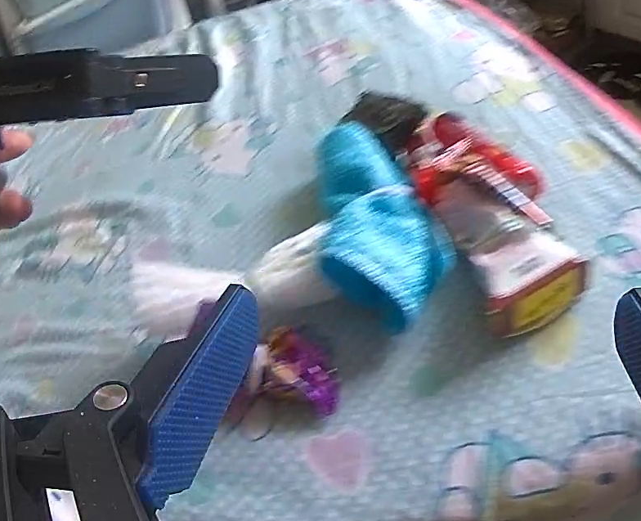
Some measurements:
**Question:** Can you estimate how far the red box @ (x=490, y=214) is from the purple wrapper @ (x=294, y=361) in centimetres? Number only.
**Answer:** 12.9

**Question:** Distance of the blue cloth roll @ (x=372, y=231) relative to the surface at (x=387, y=367) in centimetres? Number only.
**Answer:** 6.9

**Question:** Taking depth into account, what's the distance between the surface at (x=518, y=65) and the surface at (x=279, y=156) in centimetres? Number only.
**Answer:** 22.9

**Question:** In this picture, how far from the camera is the surface at (x=410, y=311) in centimetres? Number only.
**Answer:** 23.5

**Question:** I want to know how far the surface at (x=572, y=114) is from the surface at (x=410, y=311). Measure in centimetres. Number only.
**Answer:** 22.3

